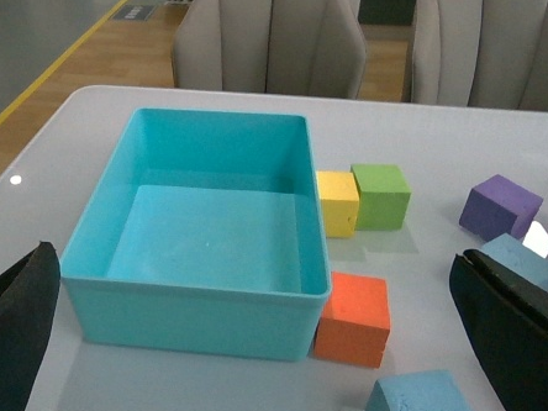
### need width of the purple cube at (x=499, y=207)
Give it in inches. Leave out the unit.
3.0

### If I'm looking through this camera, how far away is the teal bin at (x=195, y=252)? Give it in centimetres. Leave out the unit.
58.7

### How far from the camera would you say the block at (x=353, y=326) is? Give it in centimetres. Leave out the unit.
43.2

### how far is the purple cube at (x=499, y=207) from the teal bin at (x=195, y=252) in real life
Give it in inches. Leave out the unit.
14.2

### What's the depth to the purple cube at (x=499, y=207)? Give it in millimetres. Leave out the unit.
573

